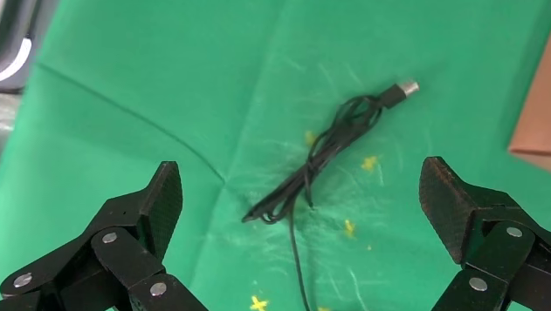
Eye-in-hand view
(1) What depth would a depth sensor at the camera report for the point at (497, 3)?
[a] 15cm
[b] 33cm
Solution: [b] 33cm
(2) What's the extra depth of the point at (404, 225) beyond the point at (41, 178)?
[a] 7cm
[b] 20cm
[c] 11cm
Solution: [a] 7cm
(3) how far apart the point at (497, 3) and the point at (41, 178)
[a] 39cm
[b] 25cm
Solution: [a] 39cm
